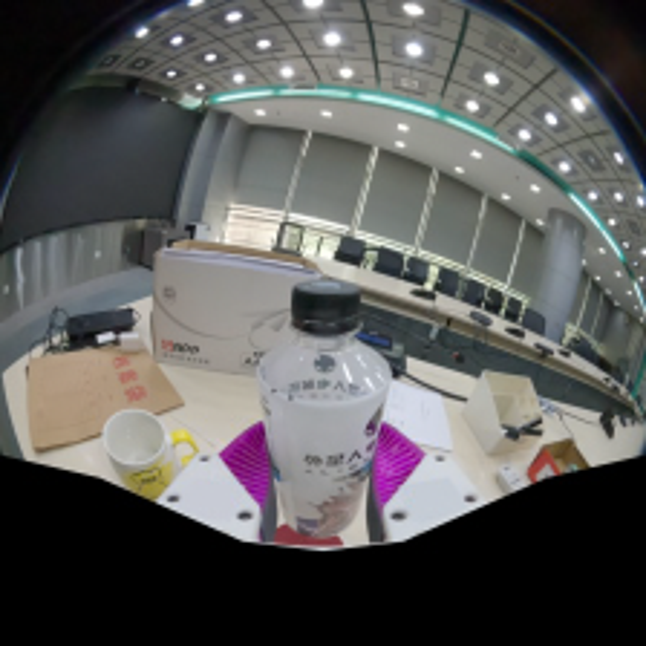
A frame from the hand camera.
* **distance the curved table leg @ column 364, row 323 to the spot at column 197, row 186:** not in frame
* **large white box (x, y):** column 226, row 304
